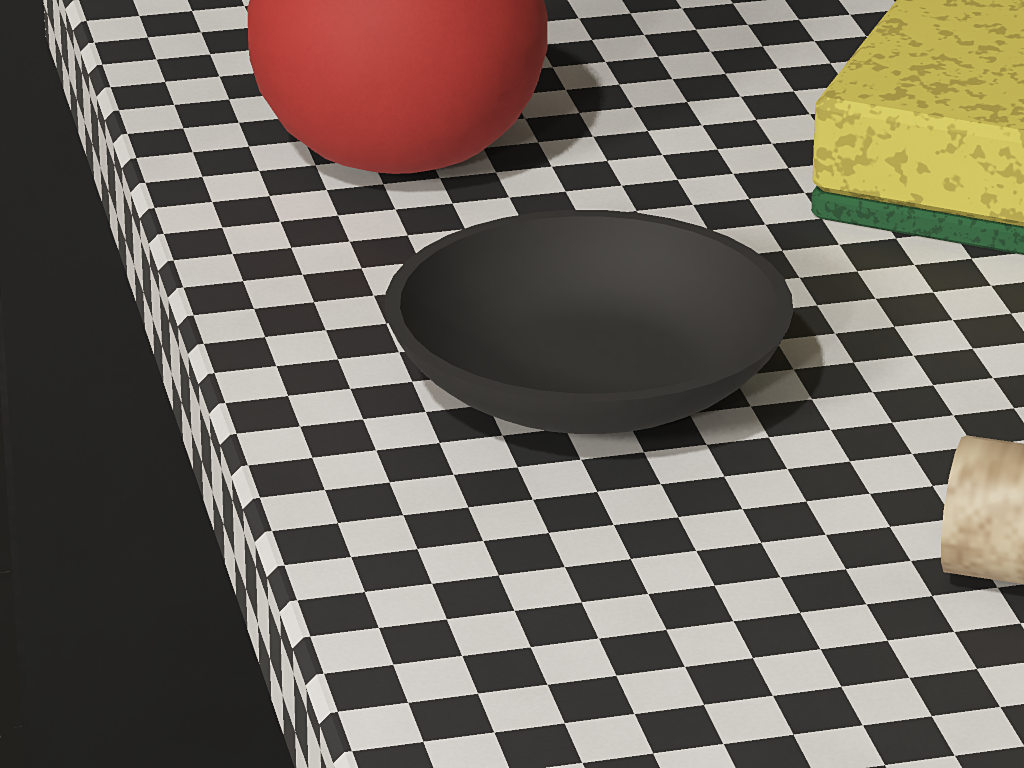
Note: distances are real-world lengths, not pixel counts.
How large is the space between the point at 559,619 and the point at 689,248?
118 mm

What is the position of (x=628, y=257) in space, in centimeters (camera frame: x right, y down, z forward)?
(2.3, -2.5, 84.5)

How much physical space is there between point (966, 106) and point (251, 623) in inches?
7.53

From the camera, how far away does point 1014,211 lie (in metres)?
0.866

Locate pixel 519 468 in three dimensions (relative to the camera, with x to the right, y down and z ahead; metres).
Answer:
(0.001, 0.016, 0.795)

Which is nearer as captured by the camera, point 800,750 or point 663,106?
point 800,750

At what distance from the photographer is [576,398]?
78.1 centimetres

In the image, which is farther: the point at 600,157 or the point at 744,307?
the point at 600,157

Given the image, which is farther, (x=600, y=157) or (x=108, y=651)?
(x=108, y=651)

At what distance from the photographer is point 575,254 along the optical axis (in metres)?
0.846

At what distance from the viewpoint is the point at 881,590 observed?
75.7 cm

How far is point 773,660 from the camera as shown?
0.737m

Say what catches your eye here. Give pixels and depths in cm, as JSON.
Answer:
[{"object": "bowl", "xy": [588, 318], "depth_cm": 83.8}]

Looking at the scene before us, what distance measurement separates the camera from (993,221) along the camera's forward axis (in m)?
0.871

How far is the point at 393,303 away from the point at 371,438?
0.091ft

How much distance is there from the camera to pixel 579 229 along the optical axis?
0.846m

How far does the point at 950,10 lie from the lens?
0.911 meters

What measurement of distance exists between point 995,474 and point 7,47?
41.6cm
